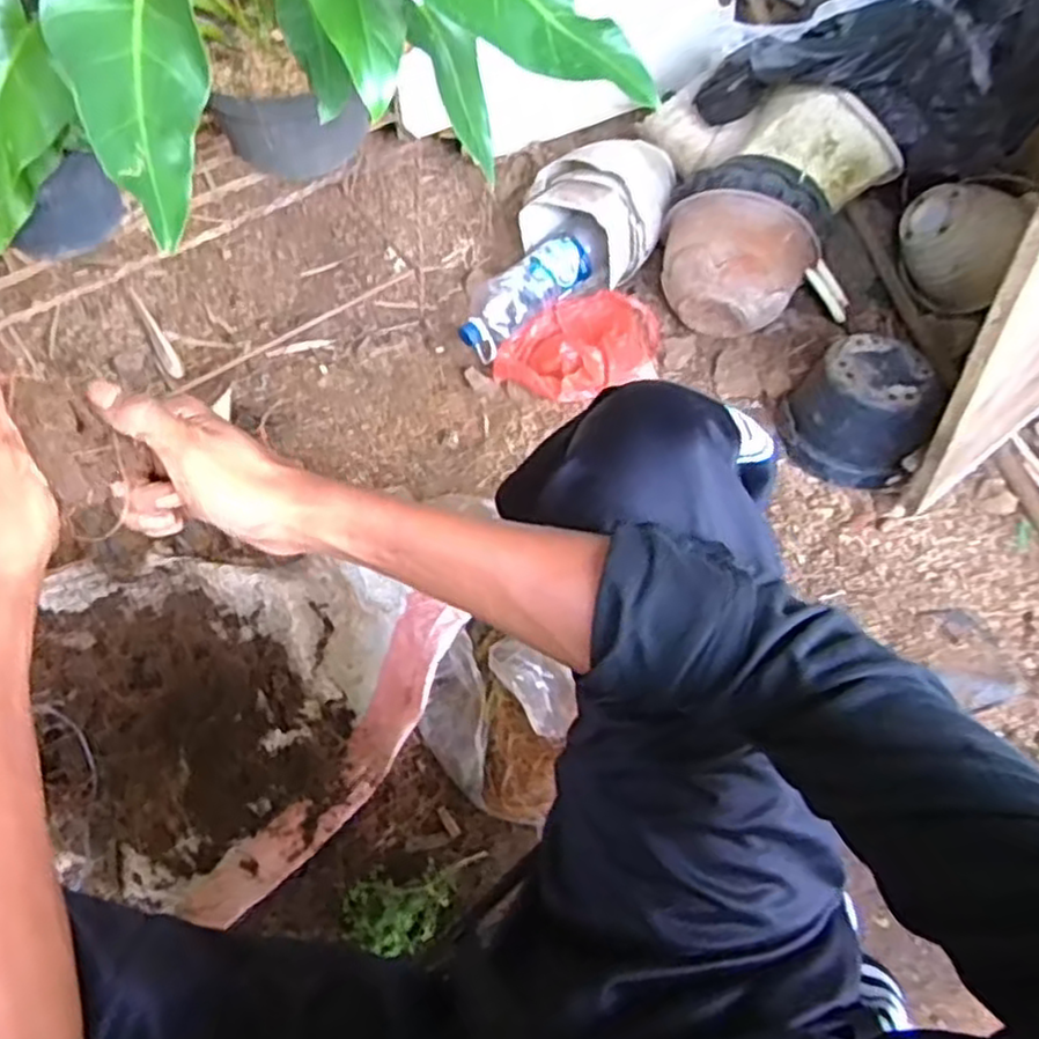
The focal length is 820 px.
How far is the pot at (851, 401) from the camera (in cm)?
103.8
